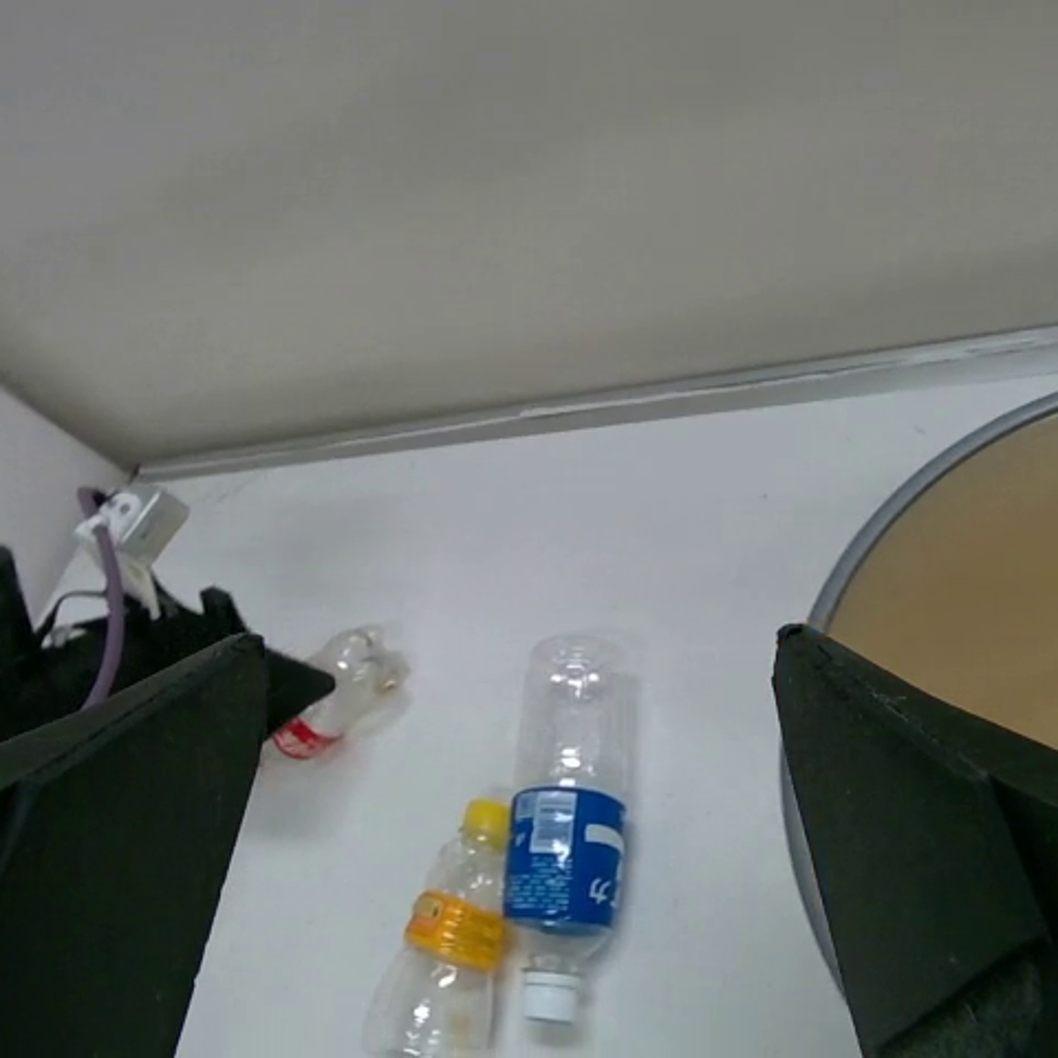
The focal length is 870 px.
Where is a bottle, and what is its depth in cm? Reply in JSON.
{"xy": [578, 726], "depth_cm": 51.8}
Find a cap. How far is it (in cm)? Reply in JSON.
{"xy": [549, 992], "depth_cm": 43.9}
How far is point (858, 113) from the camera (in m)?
0.493
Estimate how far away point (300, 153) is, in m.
0.600
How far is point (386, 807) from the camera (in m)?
0.591
